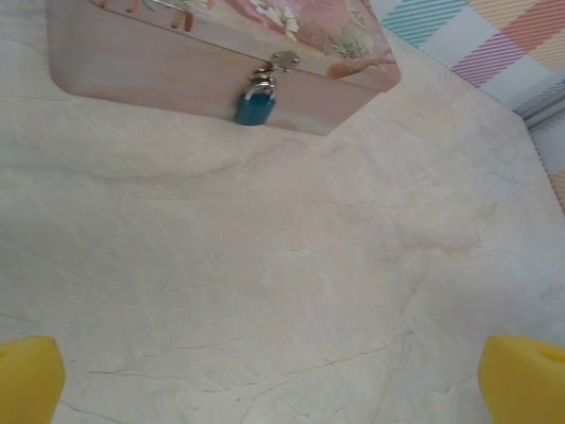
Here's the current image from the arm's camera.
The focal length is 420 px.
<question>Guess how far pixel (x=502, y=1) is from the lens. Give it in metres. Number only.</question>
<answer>0.599</answer>
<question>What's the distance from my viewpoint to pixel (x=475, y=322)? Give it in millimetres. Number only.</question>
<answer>412</answer>
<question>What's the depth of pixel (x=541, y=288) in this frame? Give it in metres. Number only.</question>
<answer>0.537</answer>
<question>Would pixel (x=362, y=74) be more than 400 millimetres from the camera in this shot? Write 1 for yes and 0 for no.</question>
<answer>0</answer>
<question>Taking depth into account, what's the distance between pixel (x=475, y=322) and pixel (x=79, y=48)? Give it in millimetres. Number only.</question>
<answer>405</answer>
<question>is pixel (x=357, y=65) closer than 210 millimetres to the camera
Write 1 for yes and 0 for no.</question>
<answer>0</answer>
